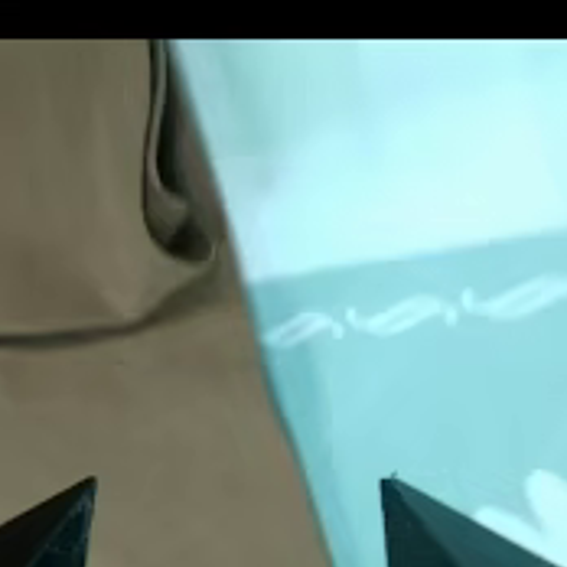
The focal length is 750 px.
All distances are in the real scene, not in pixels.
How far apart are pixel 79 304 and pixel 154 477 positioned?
80 mm

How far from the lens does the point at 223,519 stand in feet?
0.989

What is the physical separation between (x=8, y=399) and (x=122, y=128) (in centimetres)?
12.9

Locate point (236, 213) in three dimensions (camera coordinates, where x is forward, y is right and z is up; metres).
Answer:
(0.257, -0.016, 0.024)

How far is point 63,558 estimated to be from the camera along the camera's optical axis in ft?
0.524

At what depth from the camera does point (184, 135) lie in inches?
9.84

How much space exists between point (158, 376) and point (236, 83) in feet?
0.365

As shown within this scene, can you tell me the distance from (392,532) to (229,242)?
0.384 feet

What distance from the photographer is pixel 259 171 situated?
24.9 cm

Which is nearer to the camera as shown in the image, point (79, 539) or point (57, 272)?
point (79, 539)

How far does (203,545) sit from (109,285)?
122mm

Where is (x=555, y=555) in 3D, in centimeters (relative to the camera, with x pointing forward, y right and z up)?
(25.2, 9.2, -9.2)

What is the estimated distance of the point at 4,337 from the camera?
0.961 feet

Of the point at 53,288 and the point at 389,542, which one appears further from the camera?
the point at 53,288

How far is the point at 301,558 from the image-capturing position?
29.6 cm

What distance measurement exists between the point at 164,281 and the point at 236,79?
0.234 ft

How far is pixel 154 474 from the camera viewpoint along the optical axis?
0.302 metres

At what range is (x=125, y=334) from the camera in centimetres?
27.7

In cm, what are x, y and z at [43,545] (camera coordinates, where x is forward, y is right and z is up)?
(14.7, -4.9, -5.4)

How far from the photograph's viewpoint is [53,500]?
0.169 m

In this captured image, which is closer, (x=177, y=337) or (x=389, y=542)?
(x=389, y=542)
